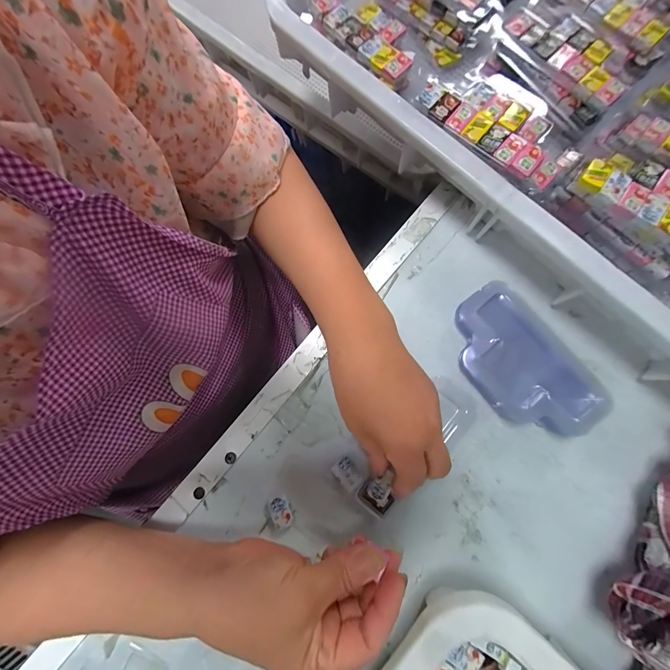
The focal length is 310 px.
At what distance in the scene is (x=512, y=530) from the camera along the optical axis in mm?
266

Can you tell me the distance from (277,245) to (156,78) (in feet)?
0.407

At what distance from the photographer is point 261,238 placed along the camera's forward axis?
0.272 m

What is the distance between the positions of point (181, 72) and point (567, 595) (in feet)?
1.545

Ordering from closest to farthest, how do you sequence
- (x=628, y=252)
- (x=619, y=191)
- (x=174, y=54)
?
(x=174, y=54) < (x=619, y=191) < (x=628, y=252)

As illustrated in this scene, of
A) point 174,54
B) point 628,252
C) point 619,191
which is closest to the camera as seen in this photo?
point 174,54

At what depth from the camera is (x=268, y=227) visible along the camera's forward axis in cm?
26.4

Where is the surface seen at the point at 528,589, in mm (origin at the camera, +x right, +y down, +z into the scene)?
(159, 210, 257)

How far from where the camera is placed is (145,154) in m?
0.162

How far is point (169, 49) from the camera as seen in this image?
0.589 feet

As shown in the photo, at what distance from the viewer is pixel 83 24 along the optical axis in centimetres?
13.0

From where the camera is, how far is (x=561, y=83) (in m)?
0.269

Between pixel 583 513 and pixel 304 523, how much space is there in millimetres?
239

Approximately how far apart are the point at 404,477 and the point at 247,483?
0.145m

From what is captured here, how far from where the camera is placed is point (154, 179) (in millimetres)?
173

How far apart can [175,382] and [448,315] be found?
9.48 inches

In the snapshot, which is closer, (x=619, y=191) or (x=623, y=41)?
(x=619, y=191)

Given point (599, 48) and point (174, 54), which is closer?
point (174, 54)

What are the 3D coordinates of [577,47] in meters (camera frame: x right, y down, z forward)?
(0.208, -0.248, 0.269)

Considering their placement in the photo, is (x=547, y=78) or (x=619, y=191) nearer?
(x=619, y=191)

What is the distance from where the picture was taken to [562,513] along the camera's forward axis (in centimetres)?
26.7

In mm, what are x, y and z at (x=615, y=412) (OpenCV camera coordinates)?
(255, 70, 283)
